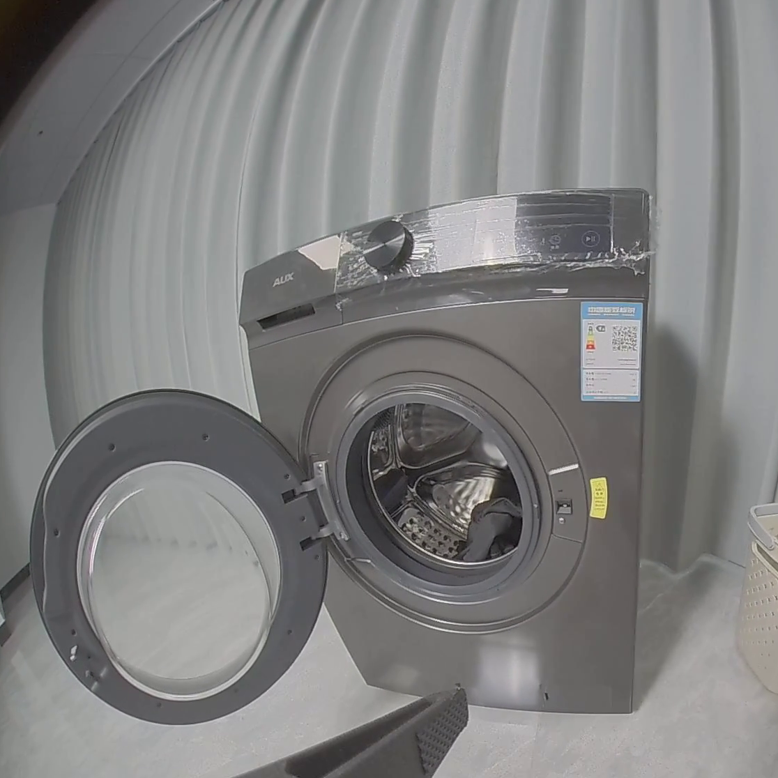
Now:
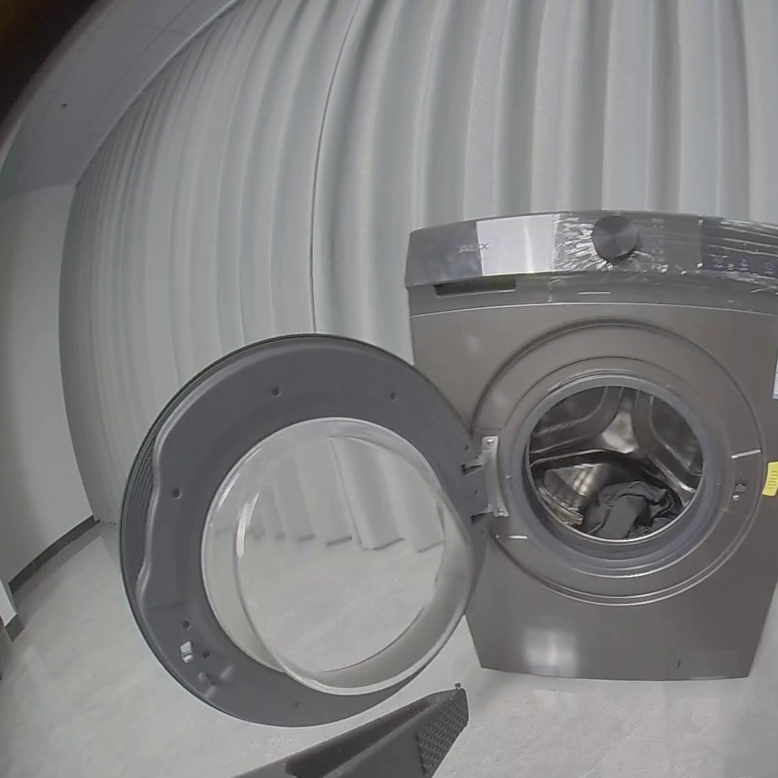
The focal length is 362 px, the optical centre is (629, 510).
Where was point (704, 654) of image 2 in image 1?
[573, 688]
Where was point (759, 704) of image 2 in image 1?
[640, 745]
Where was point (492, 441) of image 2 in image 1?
[322, 466]
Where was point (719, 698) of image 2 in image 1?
[595, 736]
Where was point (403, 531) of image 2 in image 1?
hidden
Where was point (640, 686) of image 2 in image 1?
[516, 714]
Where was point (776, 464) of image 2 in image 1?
[600, 481]
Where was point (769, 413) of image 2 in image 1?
[577, 419]
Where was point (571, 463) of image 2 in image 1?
[453, 478]
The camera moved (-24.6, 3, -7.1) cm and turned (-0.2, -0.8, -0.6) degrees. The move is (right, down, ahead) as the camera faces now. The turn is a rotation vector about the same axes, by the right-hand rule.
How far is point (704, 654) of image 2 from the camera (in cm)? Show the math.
Match in image 1: (573, 688)
Lens distortion: too large to triangulate
Depth by eye ≈ 68.9 cm
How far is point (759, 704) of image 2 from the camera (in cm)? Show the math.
Match in image 1: (640, 745)
Lens distortion: too large to triangulate
Depth by eye ≈ 68.2 cm
